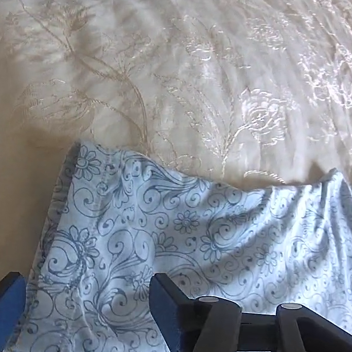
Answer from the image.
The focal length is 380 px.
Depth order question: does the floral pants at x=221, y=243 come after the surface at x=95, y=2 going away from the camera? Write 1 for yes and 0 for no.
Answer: 0
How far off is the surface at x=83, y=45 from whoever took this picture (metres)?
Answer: 0.266
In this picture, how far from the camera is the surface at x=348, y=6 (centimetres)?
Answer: 65.2
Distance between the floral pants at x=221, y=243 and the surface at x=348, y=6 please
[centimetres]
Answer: 65.8
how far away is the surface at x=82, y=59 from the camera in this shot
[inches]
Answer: 10.1
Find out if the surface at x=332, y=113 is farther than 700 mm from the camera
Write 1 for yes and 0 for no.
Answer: 0
